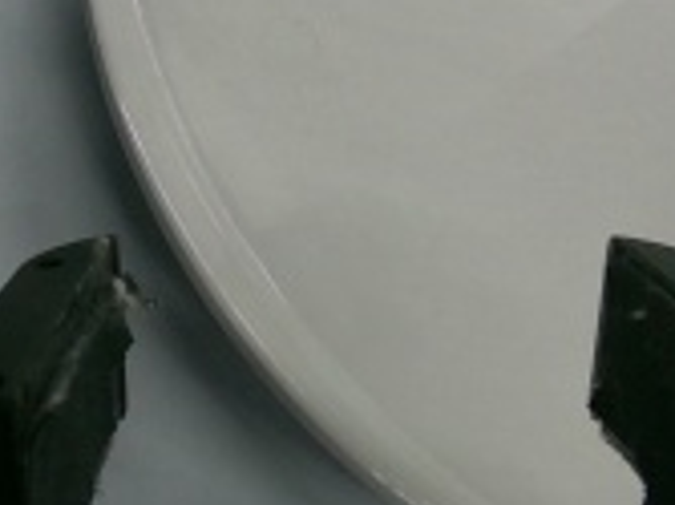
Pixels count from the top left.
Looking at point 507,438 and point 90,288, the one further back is point 507,438.
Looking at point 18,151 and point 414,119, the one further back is point 414,119.
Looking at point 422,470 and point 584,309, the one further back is point 584,309.
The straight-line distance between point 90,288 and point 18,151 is 5.3 cm.
